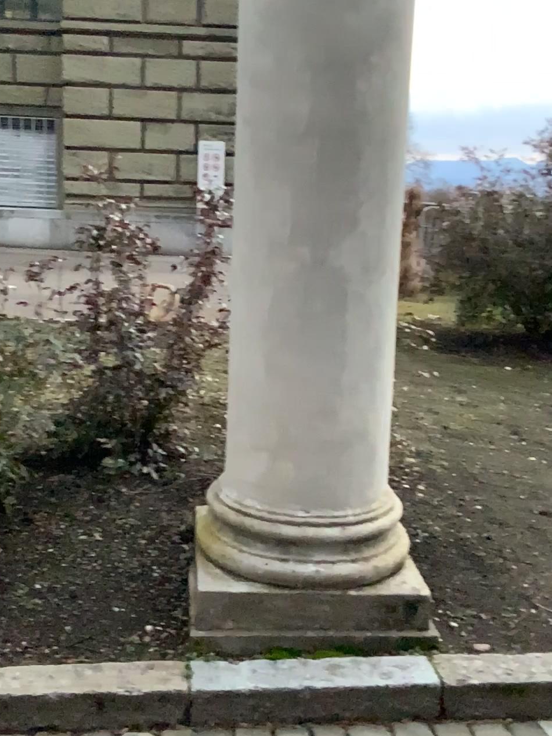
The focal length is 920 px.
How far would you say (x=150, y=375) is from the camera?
13.0 feet

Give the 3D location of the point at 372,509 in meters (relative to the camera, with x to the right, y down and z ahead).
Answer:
(0.31, 0.45, 2.95)

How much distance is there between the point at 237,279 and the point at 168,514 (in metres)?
1.21

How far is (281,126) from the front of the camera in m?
2.63

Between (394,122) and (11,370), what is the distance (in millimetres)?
1495

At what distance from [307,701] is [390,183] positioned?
1511 millimetres

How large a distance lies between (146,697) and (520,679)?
108 centimetres

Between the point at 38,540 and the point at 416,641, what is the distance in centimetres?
139

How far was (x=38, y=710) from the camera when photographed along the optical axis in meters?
2.52

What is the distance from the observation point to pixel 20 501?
3.60 meters

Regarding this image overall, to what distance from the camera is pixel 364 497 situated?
115 inches

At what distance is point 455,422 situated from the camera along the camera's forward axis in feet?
16.1

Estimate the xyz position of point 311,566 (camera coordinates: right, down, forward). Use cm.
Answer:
(11, 60, 281)

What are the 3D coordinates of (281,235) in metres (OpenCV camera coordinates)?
(0.02, -0.39, 2.68)

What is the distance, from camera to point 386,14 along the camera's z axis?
2.60m

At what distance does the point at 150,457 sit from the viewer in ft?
13.0

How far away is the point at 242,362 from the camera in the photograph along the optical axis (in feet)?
9.22
